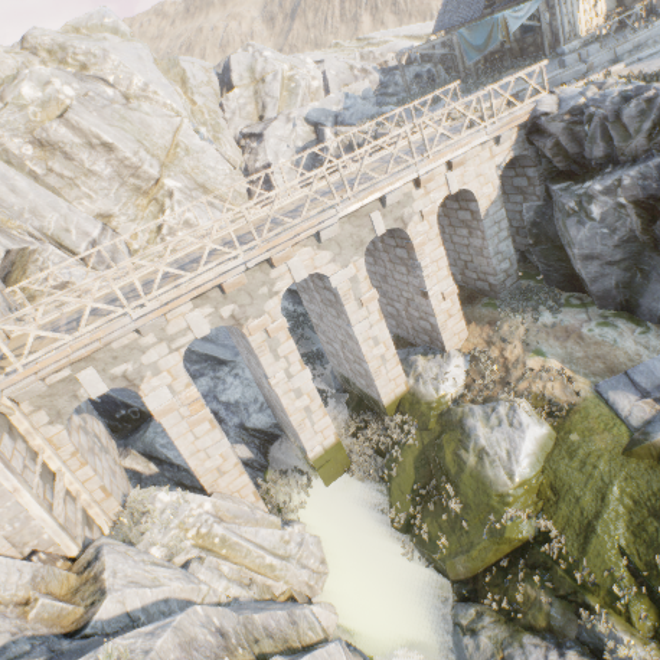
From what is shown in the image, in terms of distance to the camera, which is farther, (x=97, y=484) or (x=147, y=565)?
(x=97, y=484)

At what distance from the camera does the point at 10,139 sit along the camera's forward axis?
71.8ft

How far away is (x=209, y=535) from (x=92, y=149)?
20630 millimetres

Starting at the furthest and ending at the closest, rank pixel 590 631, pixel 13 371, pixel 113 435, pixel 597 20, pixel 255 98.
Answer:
pixel 255 98 → pixel 597 20 → pixel 113 435 → pixel 13 371 → pixel 590 631

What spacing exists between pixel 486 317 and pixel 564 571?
8.66 metres

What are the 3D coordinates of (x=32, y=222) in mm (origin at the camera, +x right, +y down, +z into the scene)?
(-12500, -4595, 19327)

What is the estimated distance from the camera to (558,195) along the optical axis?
50.7 ft

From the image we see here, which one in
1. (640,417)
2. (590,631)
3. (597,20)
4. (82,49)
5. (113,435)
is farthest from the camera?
(82,49)

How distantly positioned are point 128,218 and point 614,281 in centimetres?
2251

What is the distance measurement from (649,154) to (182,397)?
47.7 feet

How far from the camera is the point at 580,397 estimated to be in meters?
13.4

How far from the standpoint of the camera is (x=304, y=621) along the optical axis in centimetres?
1048

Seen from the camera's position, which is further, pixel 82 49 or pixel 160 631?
pixel 82 49

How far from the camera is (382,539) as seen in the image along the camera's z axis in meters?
13.7

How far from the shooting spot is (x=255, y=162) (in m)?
29.2

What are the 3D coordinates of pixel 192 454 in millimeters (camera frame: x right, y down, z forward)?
(-3774, 3358, 13230)

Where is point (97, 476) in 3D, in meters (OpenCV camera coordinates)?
(-5.84, 3.60, 12.19)

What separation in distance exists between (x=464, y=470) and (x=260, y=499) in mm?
6224

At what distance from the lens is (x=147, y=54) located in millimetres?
29546

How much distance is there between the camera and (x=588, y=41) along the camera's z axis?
24064 millimetres

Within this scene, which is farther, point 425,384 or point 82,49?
point 82,49

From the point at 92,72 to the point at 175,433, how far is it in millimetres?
25130

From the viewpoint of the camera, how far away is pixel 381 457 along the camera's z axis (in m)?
16.0
